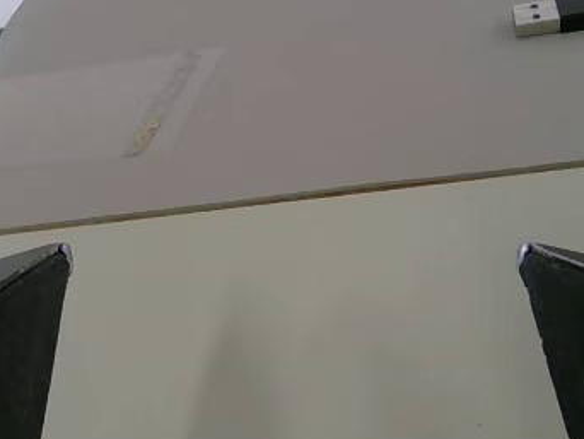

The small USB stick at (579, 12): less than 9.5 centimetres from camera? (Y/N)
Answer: N
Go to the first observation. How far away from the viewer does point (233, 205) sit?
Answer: 21.3 centimetres
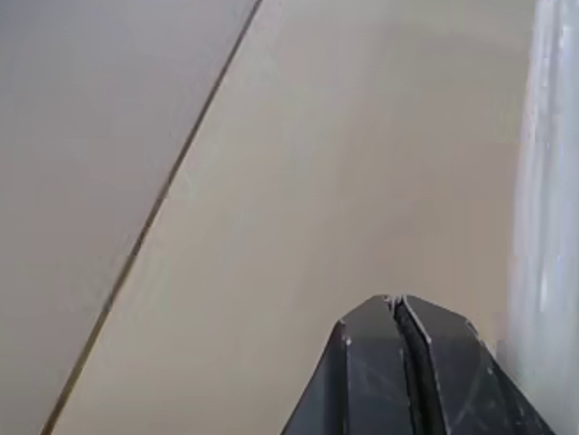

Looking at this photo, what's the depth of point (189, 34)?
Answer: 30.2 centimetres
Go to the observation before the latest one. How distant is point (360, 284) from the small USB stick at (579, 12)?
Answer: 12.1 centimetres
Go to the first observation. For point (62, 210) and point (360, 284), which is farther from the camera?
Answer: point (62, 210)
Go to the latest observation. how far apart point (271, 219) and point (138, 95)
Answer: 8.6 centimetres
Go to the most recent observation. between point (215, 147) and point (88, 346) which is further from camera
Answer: point (215, 147)
